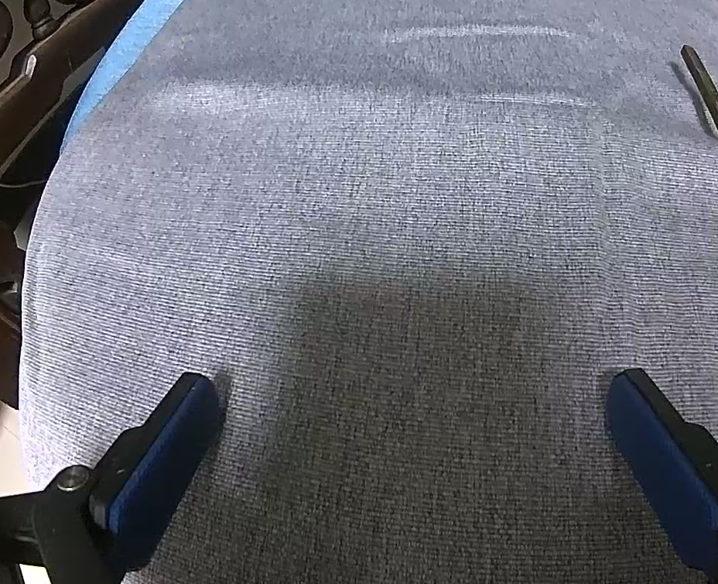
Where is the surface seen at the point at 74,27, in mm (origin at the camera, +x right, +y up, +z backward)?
(-216, 183, -263)

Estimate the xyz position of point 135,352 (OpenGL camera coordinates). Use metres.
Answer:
(-0.071, -0.020, -0.138)

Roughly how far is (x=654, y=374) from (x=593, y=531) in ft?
0.150

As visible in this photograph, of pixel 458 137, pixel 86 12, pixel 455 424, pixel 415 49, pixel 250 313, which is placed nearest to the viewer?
pixel 455 424

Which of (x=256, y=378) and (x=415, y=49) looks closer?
(x=256, y=378)

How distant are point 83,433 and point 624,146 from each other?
0.209 m

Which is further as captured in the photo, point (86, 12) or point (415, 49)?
point (86, 12)

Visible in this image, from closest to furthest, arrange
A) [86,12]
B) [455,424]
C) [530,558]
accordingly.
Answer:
[530,558] → [455,424] → [86,12]

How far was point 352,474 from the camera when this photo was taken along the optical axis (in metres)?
0.111

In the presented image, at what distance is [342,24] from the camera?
0.737 ft

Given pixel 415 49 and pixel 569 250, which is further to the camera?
pixel 415 49

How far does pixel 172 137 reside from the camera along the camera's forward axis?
0.191 meters

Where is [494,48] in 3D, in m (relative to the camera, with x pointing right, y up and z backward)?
(0.062, 0.113, -0.195)

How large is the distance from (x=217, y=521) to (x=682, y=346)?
134 mm

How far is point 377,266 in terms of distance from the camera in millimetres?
142

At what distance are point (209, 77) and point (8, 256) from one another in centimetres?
20.9

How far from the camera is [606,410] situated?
0.106 metres

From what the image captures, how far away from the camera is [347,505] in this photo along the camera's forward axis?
0.351 feet

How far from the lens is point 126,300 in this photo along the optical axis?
0.149 meters

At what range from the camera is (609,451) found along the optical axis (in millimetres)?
102

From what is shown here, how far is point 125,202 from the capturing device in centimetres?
17.3

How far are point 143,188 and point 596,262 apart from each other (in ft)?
0.555

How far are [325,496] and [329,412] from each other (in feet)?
0.073
